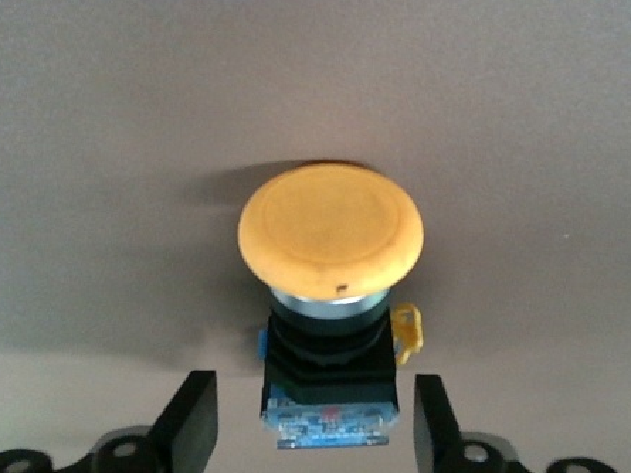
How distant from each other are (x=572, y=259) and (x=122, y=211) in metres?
0.117

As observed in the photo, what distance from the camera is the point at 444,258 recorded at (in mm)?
144

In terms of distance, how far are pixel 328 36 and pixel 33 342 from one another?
0.414ft

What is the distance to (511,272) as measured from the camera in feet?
0.485

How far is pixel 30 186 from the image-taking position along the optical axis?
0.130 meters

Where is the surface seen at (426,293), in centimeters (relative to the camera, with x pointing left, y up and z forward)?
(-3.1, -1.6, 15.3)

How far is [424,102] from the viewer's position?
0.115 meters

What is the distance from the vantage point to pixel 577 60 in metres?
0.108

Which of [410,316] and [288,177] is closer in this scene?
[288,177]

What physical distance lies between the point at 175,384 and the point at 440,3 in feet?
0.458

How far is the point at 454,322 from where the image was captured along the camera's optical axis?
16.1 centimetres

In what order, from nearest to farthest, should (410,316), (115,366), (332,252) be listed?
(332,252), (410,316), (115,366)

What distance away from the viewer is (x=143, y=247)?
142 mm

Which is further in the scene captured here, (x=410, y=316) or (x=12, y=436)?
(x=12, y=436)

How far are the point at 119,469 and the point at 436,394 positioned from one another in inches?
3.05

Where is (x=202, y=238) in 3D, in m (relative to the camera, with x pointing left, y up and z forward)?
(0.028, 0.000, 0.140)

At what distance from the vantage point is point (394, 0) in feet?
0.330

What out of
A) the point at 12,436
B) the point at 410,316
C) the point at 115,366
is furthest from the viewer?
the point at 12,436

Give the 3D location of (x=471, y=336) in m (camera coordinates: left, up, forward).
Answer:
(-0.048, -0.030, 0.166)

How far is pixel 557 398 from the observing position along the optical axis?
188 mm

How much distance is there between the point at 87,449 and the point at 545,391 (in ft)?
0.541
